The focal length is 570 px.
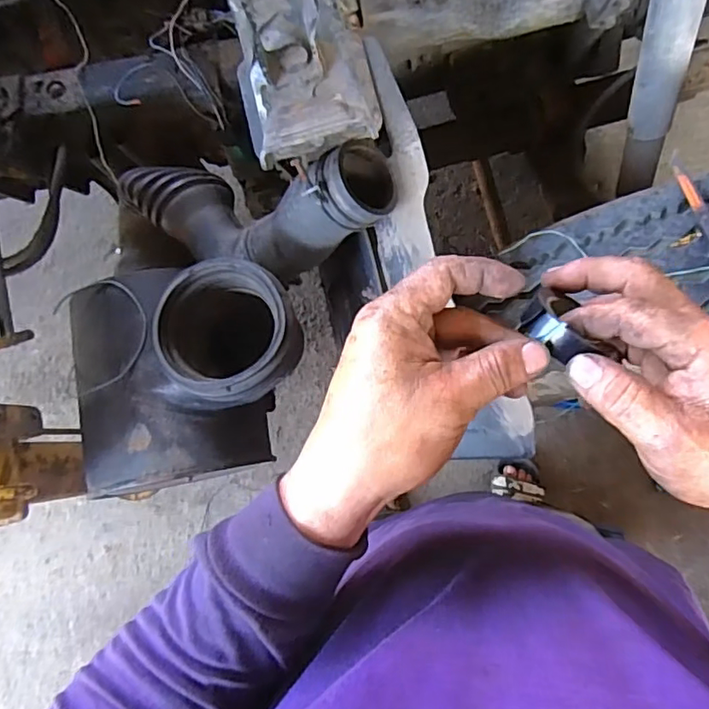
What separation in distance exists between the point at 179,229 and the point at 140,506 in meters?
0.828

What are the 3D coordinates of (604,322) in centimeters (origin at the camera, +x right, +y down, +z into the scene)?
(12.7, -1.6, 27.7)

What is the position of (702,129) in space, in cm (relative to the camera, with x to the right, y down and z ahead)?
(74.8, -48.2, 115.4)

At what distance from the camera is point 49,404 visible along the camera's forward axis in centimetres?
145.5

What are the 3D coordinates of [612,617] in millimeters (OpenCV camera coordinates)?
(126, 128, 268)

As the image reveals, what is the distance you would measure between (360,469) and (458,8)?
648 millimetres

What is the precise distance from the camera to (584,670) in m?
0.247

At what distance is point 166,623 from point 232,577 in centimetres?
4.6

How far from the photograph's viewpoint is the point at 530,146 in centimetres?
95.2

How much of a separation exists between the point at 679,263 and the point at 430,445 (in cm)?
42.5

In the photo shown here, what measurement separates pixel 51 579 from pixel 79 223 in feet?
2.734

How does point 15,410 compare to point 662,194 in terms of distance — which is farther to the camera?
point 15,410

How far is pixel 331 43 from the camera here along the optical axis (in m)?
0.502

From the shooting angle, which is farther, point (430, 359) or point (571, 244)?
point (571, 244)

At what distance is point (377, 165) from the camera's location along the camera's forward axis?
547mm

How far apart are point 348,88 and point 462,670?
1.469 feet

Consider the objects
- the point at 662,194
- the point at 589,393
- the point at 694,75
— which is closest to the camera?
the point at 589,393

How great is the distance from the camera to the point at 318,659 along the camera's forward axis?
285mm

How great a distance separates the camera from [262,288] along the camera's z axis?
1.859ft

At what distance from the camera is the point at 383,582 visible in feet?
1.038

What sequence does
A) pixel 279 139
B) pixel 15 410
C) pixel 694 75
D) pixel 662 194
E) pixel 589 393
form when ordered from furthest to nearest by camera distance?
pixel 694 75
pixel 15 410
pixel 662 194
pixel 279 139
pixel 589 393

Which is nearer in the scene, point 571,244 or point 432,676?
point 432,676

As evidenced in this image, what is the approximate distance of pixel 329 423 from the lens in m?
0.282
